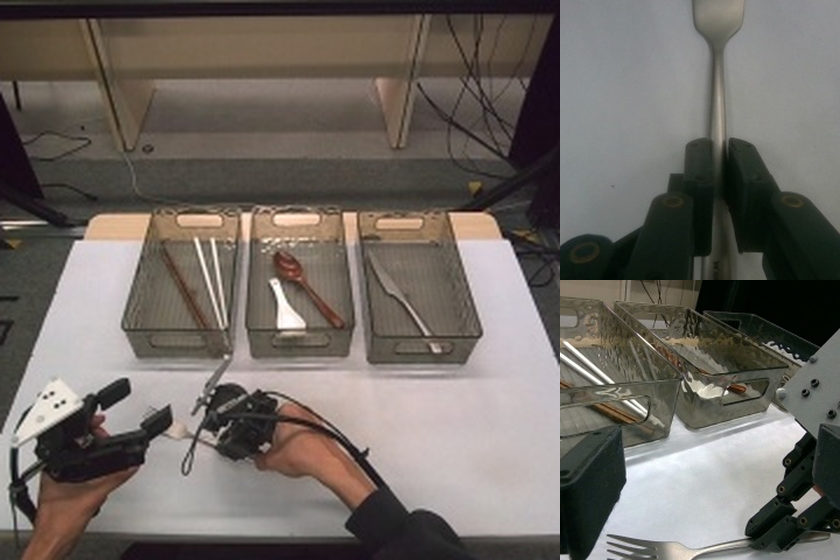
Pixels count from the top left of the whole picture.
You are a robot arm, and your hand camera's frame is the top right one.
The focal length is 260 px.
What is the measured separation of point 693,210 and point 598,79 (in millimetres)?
83

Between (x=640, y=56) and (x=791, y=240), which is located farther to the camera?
(x=640, y=56)

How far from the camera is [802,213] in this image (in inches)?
2.49

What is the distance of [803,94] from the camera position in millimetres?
115

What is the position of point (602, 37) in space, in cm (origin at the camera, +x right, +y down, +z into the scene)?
(-4.6, -4.8, 12.2)

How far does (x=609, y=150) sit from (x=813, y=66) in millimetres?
98

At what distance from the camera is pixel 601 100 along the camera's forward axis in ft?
0.39

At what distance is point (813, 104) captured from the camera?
114mm

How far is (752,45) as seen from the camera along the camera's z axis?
0.390ft

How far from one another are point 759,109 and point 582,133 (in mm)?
80

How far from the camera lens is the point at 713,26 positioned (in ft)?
0.34

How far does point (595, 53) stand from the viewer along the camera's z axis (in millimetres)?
121

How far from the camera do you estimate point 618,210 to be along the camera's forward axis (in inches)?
4.36

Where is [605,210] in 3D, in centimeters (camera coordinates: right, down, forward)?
(-4.1, 3.0, 11.1)

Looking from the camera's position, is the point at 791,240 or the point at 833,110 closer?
the point at 791,240

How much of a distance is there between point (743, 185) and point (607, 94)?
0.08 m
